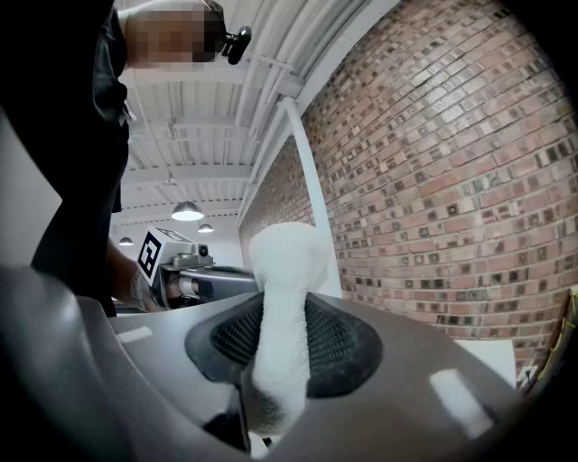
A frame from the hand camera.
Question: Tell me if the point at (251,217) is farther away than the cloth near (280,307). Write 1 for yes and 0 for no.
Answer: 1

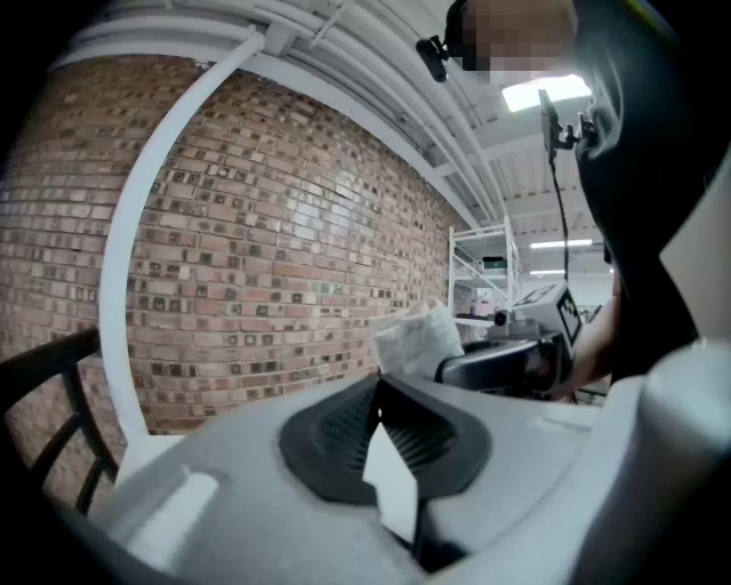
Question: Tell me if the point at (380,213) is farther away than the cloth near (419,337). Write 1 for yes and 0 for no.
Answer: 1

